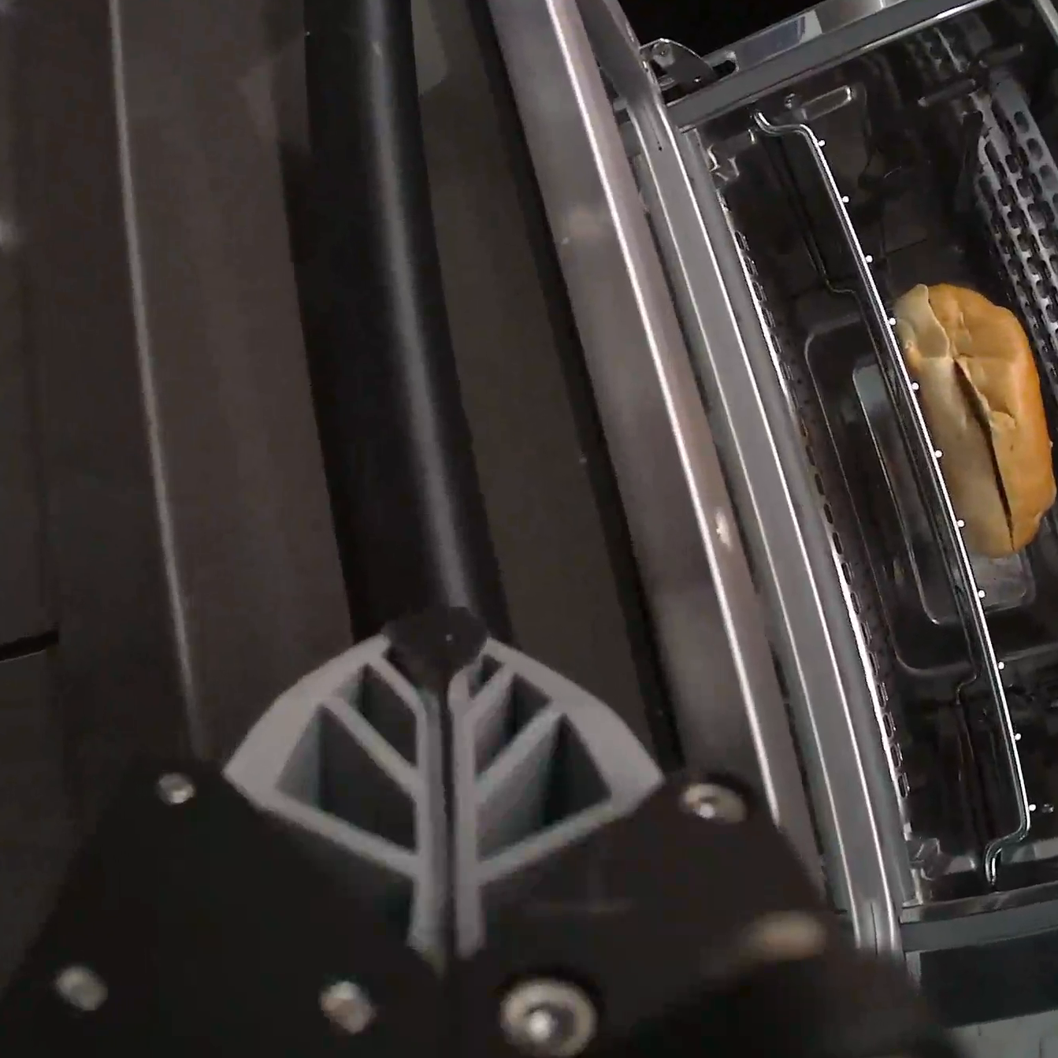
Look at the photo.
**Before I do anything, I need to know how wide the bagel is. Give it in centimeters. Tell me briefly.**
roughly 4.1 cm

**Depth estimate for the bagel, please. Give it in centimeters. Tell me briefly.**
Approximately 25.9 cm.

